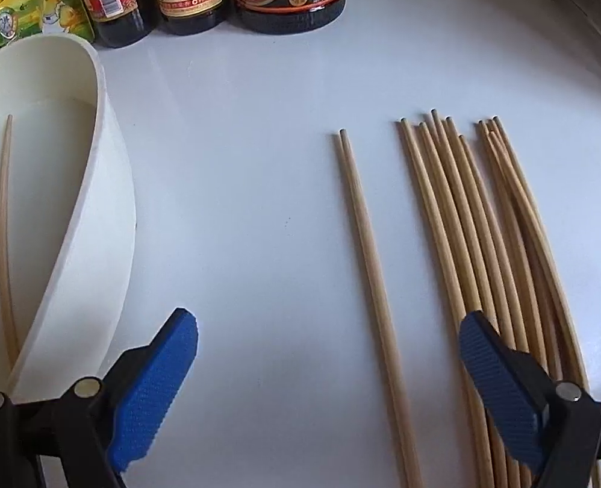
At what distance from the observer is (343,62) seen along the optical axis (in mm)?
257

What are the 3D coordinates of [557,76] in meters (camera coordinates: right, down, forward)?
(0.231, -0.148, 0.248)

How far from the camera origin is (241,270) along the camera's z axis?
0.195m

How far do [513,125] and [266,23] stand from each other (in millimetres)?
213

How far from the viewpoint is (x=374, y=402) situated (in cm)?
16.4

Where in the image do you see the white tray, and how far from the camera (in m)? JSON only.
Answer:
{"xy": [100, 207], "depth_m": 0.137}

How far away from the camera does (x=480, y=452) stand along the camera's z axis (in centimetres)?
14.6

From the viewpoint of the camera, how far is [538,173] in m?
0.208

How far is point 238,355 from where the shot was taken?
0.177m

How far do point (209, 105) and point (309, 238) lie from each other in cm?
12.7

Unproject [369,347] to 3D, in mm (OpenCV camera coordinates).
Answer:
(33, 51, 175)

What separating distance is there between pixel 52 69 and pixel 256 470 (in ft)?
0.948

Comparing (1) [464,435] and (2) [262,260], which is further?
(2) [262,260]

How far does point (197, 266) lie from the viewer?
7.77 inches

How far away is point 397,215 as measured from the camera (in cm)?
20.3

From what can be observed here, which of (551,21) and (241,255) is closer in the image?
(241,255)

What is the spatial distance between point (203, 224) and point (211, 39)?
7.21 inches

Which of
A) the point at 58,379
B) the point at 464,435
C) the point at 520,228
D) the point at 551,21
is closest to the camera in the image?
the point at 58,379
